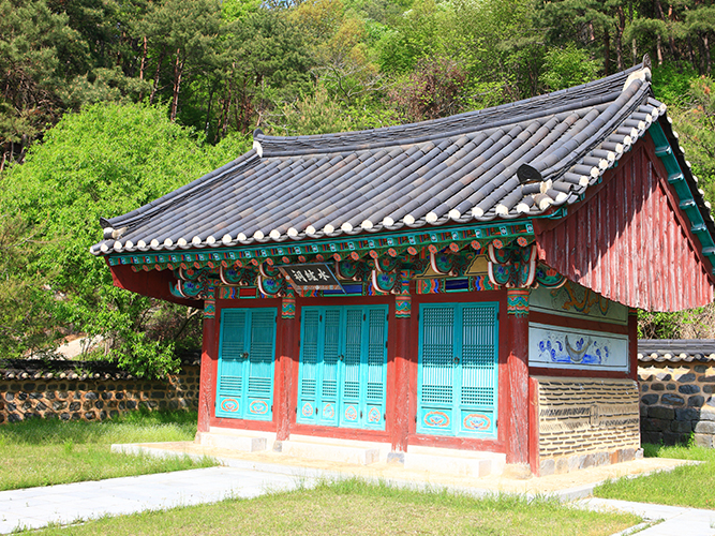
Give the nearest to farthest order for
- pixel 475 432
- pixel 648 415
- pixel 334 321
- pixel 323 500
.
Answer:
pixel 323 500, pixel 475 432, pixel 334 321, pixel 648 415

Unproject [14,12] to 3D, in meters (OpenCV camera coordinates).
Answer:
(-12.15, -9.08, 26.36)

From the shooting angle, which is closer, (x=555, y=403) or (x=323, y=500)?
(x=323, y=500)

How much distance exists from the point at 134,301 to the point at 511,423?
1022 centimetres

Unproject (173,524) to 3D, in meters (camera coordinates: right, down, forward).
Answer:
(-1.62, 2.26, 6.46)

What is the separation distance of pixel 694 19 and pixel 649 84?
20.9 meters

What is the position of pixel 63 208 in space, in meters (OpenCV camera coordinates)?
(-6.48, -1.32, 16.34)

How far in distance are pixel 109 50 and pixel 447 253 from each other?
28.0m

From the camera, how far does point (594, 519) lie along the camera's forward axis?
6.78 metres

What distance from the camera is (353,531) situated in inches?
245

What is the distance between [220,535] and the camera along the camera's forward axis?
19.8 feet

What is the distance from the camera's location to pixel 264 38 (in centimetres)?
3722

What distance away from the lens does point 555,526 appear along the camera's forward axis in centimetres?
638

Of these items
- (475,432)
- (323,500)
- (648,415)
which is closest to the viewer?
(323,500)

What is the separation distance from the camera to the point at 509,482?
8395 mm

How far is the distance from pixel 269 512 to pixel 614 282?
216 inches

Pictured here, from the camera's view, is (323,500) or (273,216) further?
(273,216)

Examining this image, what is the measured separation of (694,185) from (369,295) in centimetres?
554

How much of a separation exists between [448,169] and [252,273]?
3.76 meters

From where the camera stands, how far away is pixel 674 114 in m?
22.2

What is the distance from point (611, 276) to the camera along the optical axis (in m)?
9.50

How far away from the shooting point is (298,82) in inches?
1384
